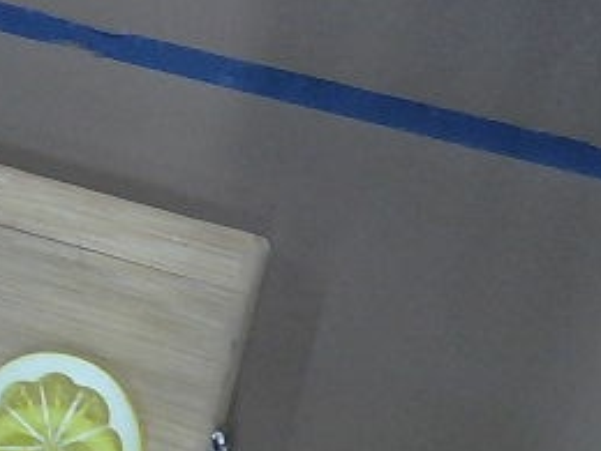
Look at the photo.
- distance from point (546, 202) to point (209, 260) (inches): 4
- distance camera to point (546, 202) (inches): 13
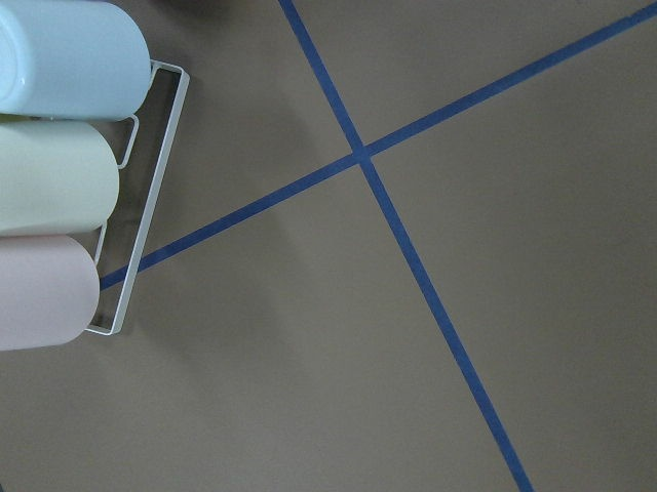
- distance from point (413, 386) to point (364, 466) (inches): 3
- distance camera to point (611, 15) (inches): 14
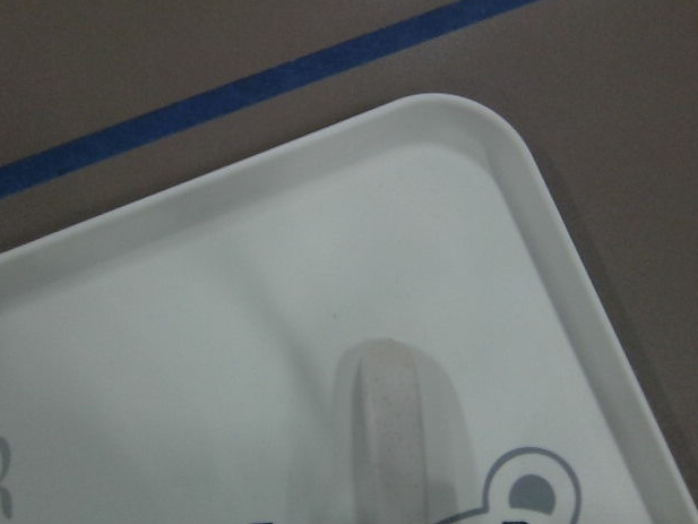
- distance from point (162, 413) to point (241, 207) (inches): 3
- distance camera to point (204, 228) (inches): 7
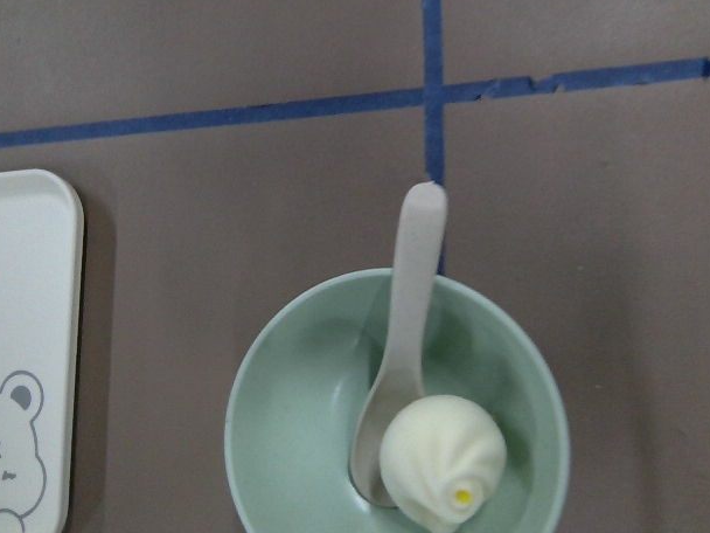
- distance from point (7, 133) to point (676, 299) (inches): 15
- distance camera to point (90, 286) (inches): 12
